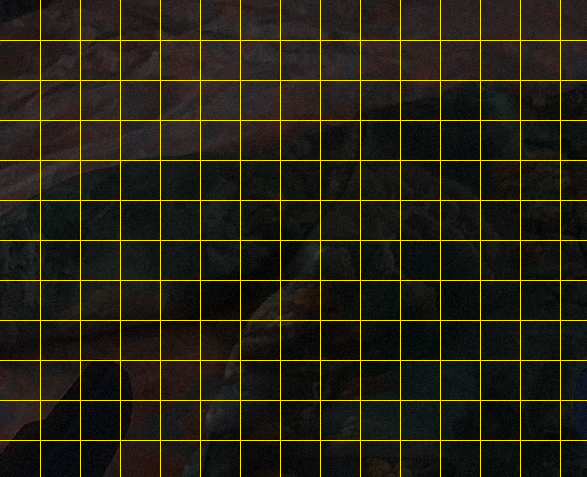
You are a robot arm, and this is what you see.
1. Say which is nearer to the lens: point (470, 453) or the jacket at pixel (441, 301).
Point (470, 453)
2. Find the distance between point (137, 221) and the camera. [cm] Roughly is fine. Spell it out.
Thirty-seven centimetres
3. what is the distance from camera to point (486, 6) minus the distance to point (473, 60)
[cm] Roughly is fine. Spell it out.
Twenty-one centimetres
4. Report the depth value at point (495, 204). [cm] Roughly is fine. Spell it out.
Thirty-seven centimetres
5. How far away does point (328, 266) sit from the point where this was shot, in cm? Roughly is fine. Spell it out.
Thirty-three centimetres
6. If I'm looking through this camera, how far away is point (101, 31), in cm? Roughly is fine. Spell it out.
Eighty-eight centimetres
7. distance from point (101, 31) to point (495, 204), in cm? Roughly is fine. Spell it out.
Eighty-one centimetres
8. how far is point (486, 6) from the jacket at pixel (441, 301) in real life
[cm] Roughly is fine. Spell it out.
Seventy-four centimetres
